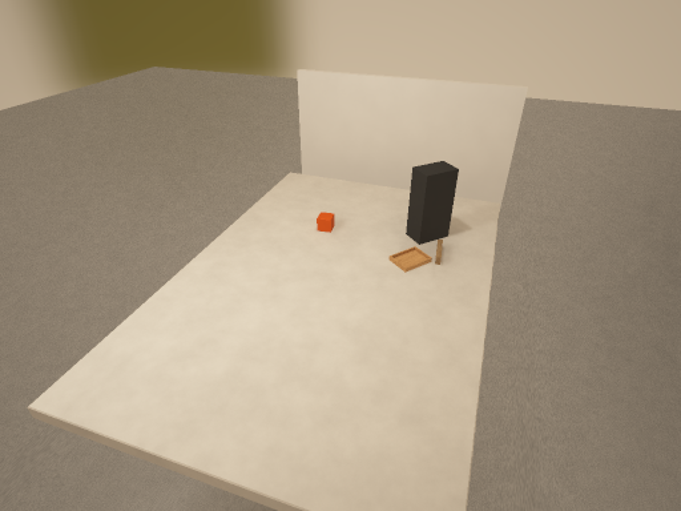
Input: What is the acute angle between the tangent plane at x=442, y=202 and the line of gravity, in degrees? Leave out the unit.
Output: 0
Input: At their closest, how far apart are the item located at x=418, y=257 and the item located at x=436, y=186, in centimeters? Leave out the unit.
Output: 2.7
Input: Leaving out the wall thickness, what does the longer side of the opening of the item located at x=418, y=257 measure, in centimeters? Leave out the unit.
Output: 7.4
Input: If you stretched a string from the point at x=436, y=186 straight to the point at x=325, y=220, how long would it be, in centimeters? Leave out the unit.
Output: 29.6
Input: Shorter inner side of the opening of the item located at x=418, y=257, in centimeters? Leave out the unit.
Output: 5.4
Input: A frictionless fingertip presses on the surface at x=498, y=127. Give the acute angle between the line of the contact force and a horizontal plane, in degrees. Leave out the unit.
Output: 0
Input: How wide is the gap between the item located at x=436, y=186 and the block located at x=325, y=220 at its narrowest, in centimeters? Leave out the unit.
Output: 19.3
